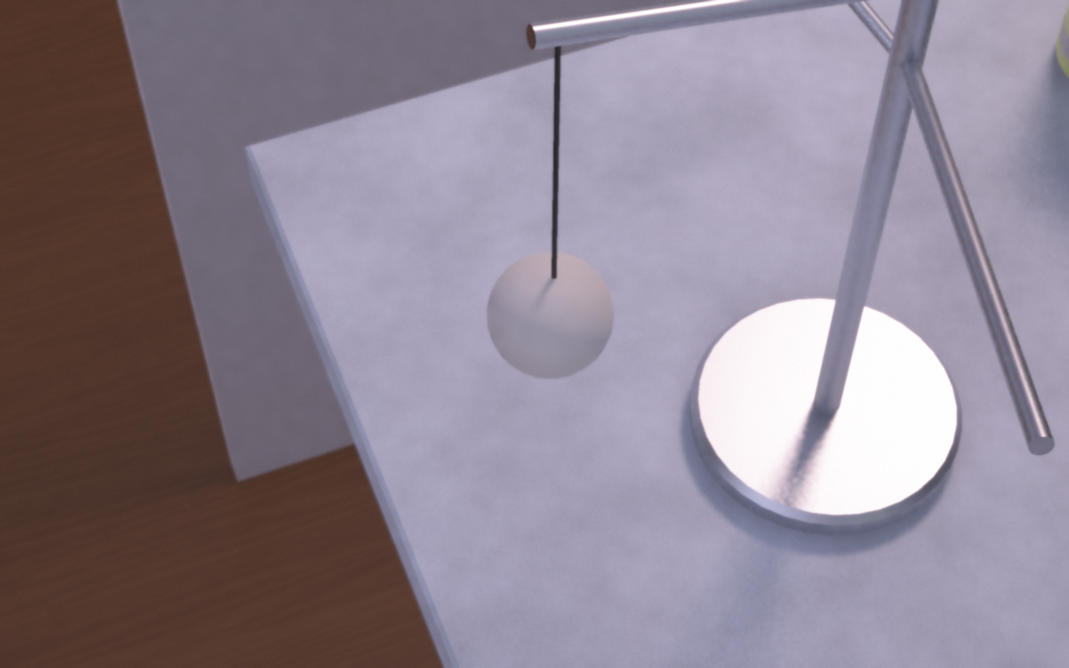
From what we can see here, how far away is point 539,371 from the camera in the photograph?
2.095ft

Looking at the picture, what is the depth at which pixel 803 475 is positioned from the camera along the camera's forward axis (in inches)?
29.44

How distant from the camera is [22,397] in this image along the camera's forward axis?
69.78 inches

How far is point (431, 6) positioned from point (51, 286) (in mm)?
665

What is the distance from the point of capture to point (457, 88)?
88.2 cm

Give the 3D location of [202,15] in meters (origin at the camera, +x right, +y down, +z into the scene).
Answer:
(-0.218, -0.209, 1.266)

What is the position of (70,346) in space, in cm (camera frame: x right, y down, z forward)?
(-43.5, 1.2, 180.5)

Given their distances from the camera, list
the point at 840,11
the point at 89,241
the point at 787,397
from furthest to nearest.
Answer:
the point at 89,241 > the point at 840,11 > the point at 787,397

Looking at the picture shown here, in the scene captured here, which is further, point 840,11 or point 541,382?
point 840,11

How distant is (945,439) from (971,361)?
0.052 metres

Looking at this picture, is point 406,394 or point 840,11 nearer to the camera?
point 406,394

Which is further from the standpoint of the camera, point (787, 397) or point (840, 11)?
point (840, 11)

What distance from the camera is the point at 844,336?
720 millimetres

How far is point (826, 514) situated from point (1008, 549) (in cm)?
7.3

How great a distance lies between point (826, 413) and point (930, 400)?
43 mm

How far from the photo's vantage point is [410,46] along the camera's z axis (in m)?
1.363

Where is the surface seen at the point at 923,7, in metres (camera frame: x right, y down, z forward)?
(0.117, -0.098, 0.578)

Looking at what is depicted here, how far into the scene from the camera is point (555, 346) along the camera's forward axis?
24.77 inches

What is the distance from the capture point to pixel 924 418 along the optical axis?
30.03 inches

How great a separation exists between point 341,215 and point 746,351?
7.42 inches

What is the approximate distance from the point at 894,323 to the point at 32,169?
132.2 centimetres

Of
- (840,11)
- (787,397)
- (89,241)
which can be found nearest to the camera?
(787,397)

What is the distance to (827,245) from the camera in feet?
2.724
